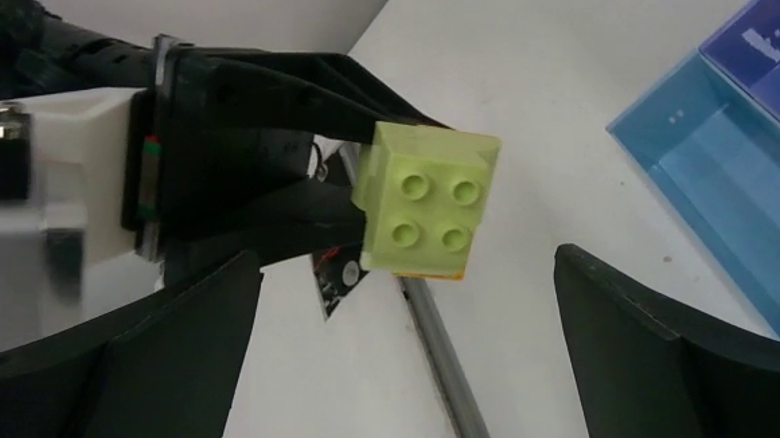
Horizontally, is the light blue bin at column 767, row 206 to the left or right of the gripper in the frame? right
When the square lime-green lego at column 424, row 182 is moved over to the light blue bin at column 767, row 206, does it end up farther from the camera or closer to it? farther
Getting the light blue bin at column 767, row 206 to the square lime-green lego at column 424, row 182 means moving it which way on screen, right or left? left
